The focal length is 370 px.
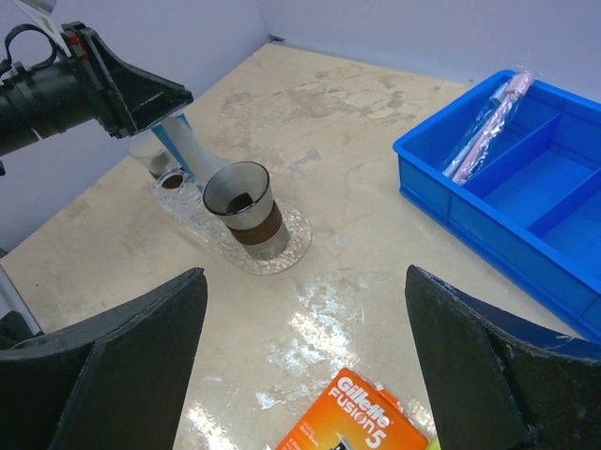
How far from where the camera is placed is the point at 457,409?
0.317 ft

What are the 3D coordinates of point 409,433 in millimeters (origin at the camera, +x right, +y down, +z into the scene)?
(89, 178, 321)

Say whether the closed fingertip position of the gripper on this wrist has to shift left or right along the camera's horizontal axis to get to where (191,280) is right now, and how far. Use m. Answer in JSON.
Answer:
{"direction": "left", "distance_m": 0.039}

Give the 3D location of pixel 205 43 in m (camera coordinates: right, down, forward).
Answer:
(-0.222, -0.404, 0.789)

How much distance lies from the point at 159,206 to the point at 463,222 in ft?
1.536

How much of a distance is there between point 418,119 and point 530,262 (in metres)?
0.312

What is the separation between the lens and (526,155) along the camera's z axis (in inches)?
18.01

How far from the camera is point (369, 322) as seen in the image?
1.350ft

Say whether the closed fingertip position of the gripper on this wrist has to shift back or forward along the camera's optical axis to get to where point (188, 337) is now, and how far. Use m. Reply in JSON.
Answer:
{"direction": "back", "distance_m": 0.025}

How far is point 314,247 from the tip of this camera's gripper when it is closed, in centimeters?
34.1

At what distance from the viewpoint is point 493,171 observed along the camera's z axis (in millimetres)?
433

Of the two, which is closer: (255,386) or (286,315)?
(255,386)

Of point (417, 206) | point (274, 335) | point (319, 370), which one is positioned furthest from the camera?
point (417, 206)

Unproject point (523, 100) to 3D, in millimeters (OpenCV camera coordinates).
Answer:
(261, -158, 443)

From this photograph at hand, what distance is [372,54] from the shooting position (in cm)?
73.2

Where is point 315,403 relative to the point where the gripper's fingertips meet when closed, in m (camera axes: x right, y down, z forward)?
(0.009, 0.149, 0.205)

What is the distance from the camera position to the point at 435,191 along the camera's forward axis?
0.429 meters

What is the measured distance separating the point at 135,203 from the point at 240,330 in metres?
0.331

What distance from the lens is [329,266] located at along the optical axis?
46.7 cm

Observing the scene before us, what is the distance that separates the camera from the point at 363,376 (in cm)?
38.0

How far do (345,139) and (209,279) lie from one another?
30.5 cm

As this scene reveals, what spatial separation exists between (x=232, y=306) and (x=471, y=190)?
1.064ft

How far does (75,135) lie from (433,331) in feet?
2.487

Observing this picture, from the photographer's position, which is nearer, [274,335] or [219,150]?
[274,335]

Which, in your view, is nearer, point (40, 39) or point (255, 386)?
point (255, 386)

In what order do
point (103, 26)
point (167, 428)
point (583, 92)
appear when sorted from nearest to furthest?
point (167, 428)
point (583, 92)
point (103, 26)

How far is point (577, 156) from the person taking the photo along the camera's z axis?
452 mm
